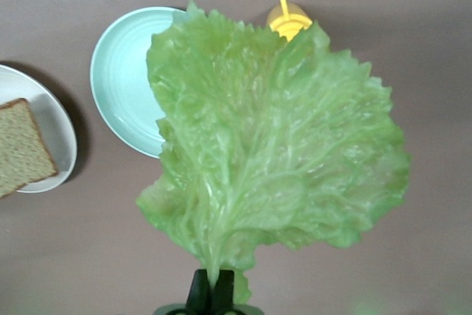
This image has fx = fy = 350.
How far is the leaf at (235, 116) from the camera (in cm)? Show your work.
Actual size ~ 11.2 cm
Edges: (161, 33), (350, 244)
Apparent size = sqrt((350 - 161)**2 + (244 - 33)**2) = 283 px
Depth = focal length * actual size / apparent size = 350 * 11.2 / 283 = 13.9 cm
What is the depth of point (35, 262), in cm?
65.0
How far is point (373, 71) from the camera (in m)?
0.437
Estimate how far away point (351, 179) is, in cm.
13.8
